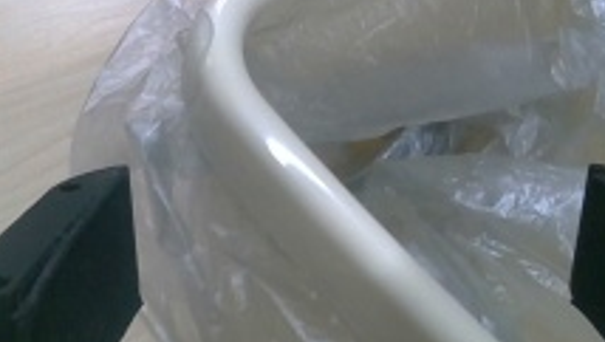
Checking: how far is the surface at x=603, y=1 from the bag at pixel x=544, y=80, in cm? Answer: 2.9
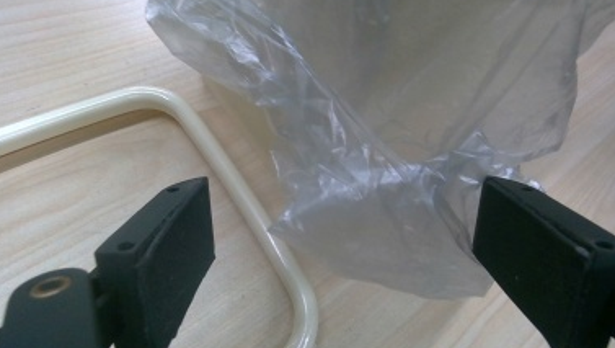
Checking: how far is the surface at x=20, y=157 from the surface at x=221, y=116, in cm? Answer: 9.9
